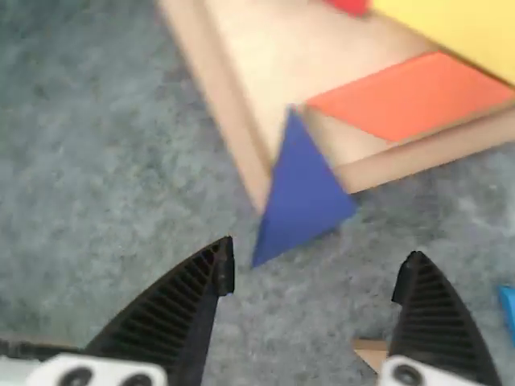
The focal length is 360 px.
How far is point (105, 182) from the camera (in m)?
0.155
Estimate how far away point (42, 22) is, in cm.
13.1
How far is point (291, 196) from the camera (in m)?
0.143
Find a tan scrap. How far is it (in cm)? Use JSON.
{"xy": [370, 355], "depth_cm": 18.4}
